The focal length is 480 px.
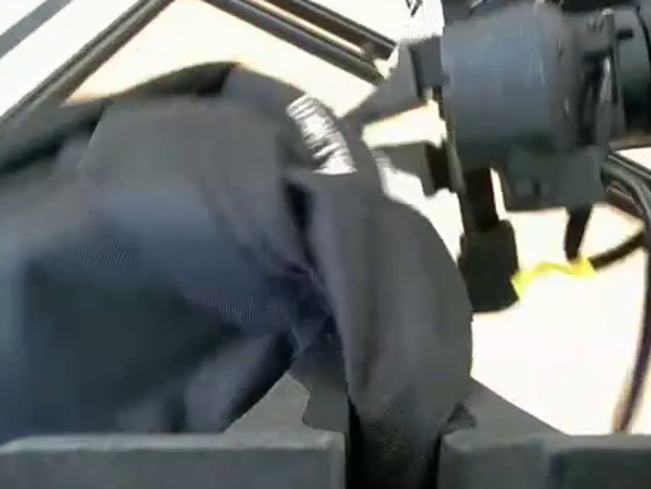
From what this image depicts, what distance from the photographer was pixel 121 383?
0.141m

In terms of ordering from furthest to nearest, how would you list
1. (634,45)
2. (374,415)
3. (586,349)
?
(586,349)
(634,45)
(374,415)

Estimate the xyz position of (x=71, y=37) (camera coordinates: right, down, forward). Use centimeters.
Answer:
(-29.6, -24.0, 54.9)

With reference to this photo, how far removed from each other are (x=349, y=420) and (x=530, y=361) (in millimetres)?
480

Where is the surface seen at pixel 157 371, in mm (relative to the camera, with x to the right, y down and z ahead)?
(-50, 38, 141)

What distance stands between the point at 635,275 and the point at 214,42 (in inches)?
23.24

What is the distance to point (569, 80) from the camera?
0.187 meters

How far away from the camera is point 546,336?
50.4 cm

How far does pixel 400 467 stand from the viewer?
0.065 m

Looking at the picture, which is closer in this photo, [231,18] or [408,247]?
[408,247]

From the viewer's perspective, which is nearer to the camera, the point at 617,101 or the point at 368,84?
the point at 617,101

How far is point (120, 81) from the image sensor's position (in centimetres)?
54.0

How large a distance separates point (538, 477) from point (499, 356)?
0.478 metres

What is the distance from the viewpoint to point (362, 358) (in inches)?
2.83

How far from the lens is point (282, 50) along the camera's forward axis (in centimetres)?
62.4

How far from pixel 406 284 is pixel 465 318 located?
1.1cm

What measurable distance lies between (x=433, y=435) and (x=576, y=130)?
0.173 m

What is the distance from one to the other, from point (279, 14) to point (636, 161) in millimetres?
519

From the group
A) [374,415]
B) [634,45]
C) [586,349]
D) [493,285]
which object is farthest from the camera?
[586,349]

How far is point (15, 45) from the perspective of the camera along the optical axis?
528mm

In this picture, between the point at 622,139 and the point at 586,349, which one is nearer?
the point at 622,139

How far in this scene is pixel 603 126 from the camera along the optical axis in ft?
0.636

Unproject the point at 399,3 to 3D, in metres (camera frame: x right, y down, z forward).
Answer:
(0.111, -0.362, 0.723)
